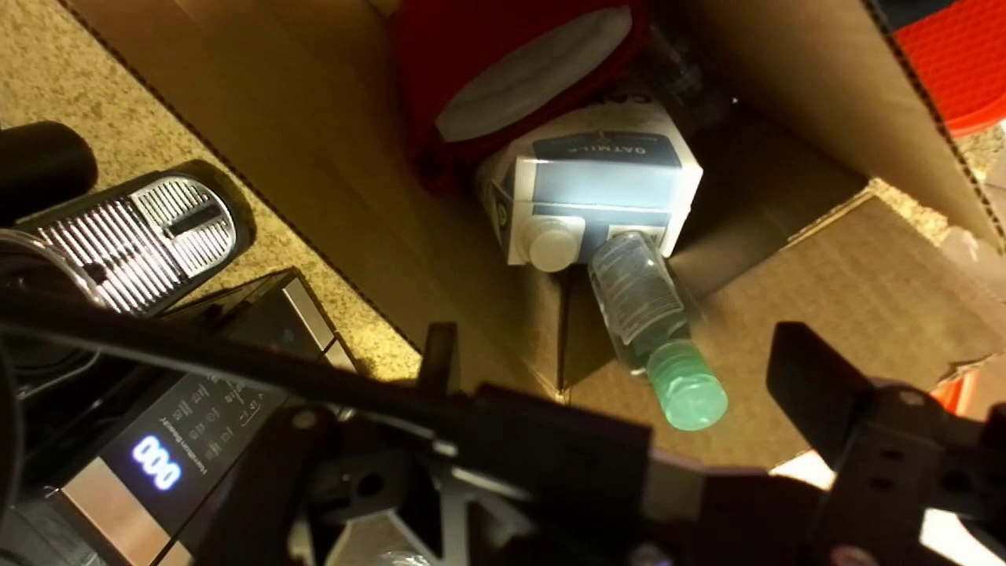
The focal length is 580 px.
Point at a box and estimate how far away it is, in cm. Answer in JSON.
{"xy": [270, 69], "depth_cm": 24.5}
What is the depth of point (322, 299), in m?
0.584
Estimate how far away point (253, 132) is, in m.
0.198
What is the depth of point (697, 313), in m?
0.256
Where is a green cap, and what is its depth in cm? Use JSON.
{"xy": [686, 384], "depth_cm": 20.6}
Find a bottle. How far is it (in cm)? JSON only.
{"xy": [637, 295], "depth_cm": 25.0}
